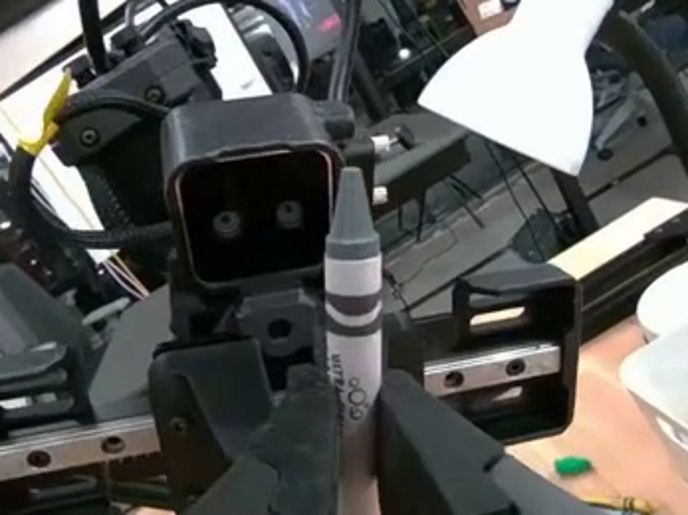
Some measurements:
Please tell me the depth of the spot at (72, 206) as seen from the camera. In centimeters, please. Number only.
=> 294.5
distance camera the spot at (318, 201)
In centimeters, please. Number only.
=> 18.8
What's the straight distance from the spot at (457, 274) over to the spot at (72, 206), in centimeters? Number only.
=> 181.9
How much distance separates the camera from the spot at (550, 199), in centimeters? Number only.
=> 307.0
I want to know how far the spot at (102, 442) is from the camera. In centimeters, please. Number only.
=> 17.4
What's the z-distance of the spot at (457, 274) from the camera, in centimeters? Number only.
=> 301.5
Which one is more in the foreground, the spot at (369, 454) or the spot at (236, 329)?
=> spot at (369, 454)
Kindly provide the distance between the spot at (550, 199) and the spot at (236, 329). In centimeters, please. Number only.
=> 306.7
